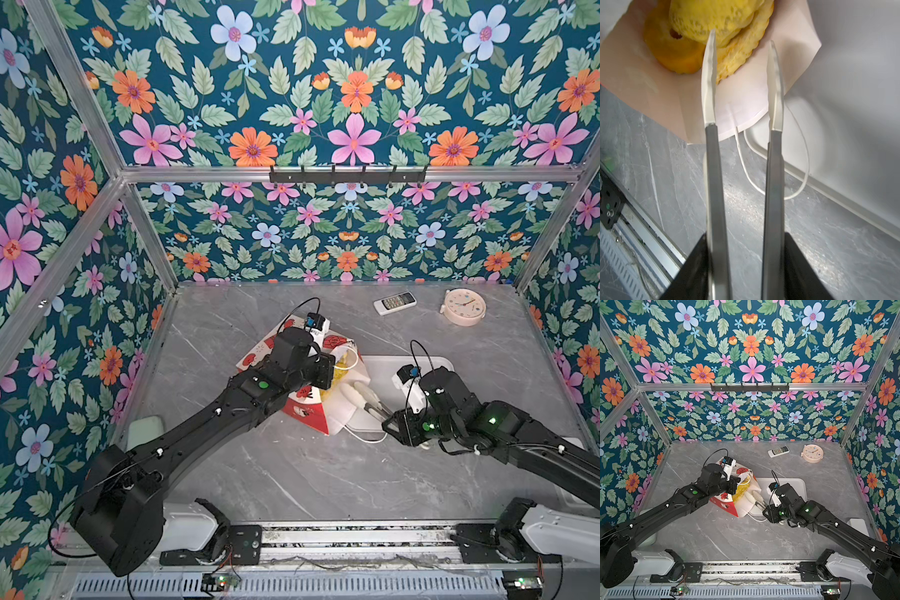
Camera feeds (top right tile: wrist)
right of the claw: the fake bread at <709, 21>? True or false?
false
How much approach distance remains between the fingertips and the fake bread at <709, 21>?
15.0 centimetres
